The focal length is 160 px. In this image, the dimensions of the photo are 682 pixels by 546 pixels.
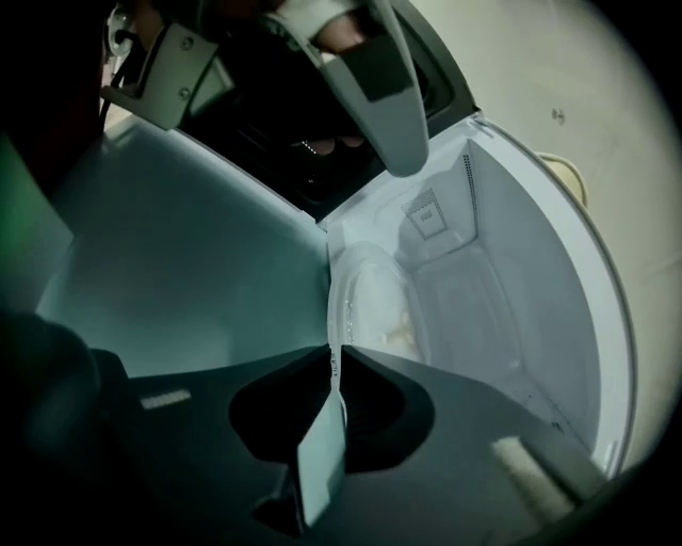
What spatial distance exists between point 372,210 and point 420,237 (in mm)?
156

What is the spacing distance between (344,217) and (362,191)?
0.04 metres

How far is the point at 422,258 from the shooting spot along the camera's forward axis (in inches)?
14.06

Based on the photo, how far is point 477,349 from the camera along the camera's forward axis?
0.811 feet

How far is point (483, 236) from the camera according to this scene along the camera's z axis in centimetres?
25.7

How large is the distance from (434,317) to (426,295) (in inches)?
2.09

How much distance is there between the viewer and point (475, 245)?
29.0cm

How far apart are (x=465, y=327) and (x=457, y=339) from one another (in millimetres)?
30

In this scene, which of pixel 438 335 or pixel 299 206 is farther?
pixel 438 335

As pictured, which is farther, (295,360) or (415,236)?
(415,236)

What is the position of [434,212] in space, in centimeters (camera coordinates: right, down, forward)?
(17.0, -9.9, 25.3)

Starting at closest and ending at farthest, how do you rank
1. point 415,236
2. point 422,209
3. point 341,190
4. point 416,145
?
1. point 416,145
2. point 341,190
3. point 422,209
4. point 415,236

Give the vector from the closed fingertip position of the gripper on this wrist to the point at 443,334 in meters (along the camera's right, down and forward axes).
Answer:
(0.240, 0.092, 0.199)

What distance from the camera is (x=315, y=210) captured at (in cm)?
21.4

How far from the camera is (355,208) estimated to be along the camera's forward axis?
0.21m

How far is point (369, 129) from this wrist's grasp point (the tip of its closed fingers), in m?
0.13

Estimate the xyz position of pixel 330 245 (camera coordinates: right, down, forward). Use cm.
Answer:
(-1.0, -3.2, 22.3)

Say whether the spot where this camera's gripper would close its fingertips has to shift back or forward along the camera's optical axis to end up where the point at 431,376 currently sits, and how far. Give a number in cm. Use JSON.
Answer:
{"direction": "back", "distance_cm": 4.8}

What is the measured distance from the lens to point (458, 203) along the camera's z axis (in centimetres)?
21.1

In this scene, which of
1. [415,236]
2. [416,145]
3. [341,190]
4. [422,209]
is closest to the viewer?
[416,145]

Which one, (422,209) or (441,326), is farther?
(441,326)

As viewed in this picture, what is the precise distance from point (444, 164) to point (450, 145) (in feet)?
0.07

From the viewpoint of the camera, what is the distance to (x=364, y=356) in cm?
8.6

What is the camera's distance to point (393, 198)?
0.661 ft

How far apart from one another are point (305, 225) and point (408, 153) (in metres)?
0.17

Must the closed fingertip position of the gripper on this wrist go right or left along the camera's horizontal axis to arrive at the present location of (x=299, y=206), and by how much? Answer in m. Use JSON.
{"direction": "left", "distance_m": 0.045}

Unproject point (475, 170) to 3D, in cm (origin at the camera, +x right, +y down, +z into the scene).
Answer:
(15.9, -11.4, 13.6)
